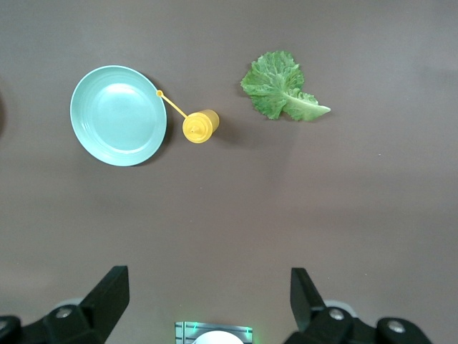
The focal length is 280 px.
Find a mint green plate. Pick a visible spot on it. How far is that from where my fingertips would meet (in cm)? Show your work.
Where the fingertips would meet: pixel (212, 274), depth ≈ 16.4 cm
Mint green plate: pixel (118, 117), depth ≈ 57.3 cm
Ahead = object depth − fingertip depth = 57.3 − 16.4 = 40.9 cm
Right of the fingertips ≈ -22.2 cm
Down from the fingertips ≈ -17.5 cm
Straight-line distance = √(ahead² + right² + down²) = √(40.9² + (-22.2)² + (-17.5)²) = 49.7 cm
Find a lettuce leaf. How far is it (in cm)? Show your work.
Pixel: (274, 82)
Opposite edges: (257, 59), (300, 120)
Apparent size = √((300 − 257)² + (120 − 59)²) = 75 px
Actual size ≈ 14.3 cm
Depth = focal length × actual size / apparent size = 280 × 14.3 / 75 = 53.4 cm
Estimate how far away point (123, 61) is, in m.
0.550
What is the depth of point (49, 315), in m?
0.103
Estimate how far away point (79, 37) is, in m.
0.544
